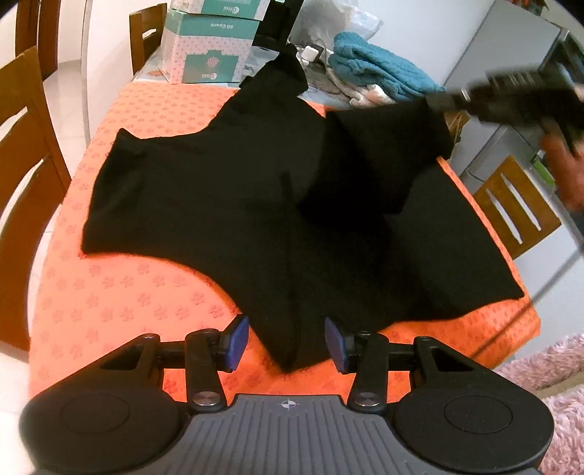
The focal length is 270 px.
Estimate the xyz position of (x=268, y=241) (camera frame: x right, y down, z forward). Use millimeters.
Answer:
(-20, -14, 269)

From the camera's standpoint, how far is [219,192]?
28.7cm

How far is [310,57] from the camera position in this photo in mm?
705

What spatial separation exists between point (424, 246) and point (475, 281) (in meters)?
0.120

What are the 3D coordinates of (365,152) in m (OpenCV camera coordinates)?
(0.063, -0.084, 0.206)

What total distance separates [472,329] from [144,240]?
1.338ft

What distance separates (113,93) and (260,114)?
105.3 centimetres

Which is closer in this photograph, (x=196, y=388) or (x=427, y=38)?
(x=196, y=388)

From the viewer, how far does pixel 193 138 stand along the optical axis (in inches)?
12.82

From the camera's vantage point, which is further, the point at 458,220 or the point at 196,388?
the point at 458,220

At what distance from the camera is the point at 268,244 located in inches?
10.50

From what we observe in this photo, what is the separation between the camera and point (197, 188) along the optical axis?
279mm

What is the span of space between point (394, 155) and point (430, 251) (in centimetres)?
21.4

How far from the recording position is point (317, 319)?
0.235 metres

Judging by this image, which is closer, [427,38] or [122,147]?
[122,147]

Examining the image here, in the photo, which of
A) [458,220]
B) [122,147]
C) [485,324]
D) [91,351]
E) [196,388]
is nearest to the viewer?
[196,388]

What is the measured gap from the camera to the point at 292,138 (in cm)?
40.1

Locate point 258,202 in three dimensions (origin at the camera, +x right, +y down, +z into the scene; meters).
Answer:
(-0.032, -0.058, 0.297)

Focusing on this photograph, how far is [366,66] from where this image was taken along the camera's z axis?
0.529m

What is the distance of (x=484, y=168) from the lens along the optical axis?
115.7cm

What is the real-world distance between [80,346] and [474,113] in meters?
0.370

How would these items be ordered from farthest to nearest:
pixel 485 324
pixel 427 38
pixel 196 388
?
pixel 427 38 > pixel 485 324 > pixel 196 388

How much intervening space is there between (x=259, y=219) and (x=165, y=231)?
96 millimetres
